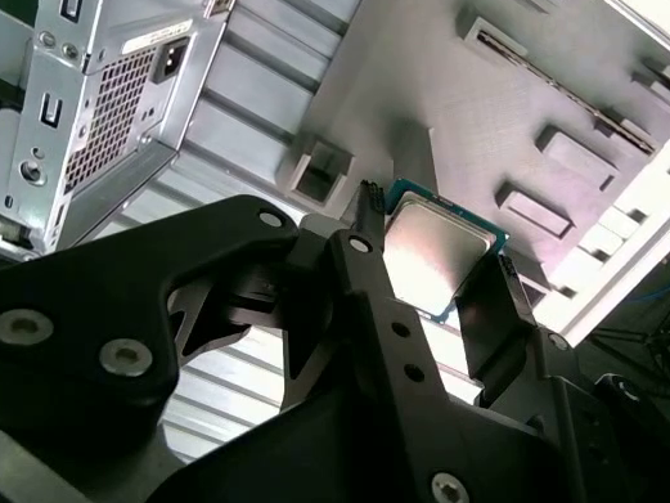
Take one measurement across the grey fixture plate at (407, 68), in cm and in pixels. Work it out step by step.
True size ~ 21.4 cm
Opposite edges: (330, 66), (660, 147)
Size in the image = sqrt((660 - 330)**2 + (147 - 66)**2) = 340 px
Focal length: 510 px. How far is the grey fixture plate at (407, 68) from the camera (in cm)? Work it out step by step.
Depth = focal length * true size / size in the image = 510 * 21.4 / 340 = 32.1 cm
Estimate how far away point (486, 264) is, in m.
0.154
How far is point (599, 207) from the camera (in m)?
0.368
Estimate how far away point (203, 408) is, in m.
0.488
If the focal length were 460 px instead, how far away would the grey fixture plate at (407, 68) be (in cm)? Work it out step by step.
Depth = focal length * true size / size in the image = 460 * 21.4 / 340 = 29.0 cm
